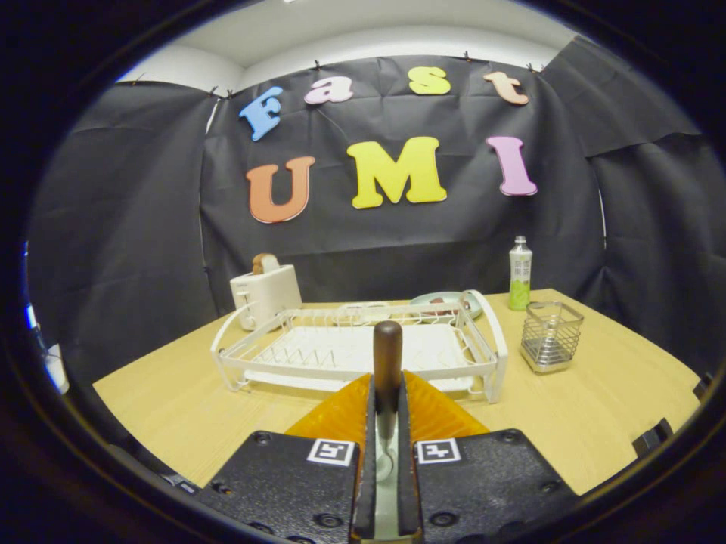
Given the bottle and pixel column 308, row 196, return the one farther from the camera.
pixel column 308, row 196
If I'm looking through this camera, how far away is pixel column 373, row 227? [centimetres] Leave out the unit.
84.7
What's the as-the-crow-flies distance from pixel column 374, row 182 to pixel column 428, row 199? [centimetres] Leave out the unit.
20.4
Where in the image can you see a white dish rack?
column 358, row 351
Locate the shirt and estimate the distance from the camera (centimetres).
Not in this picture.
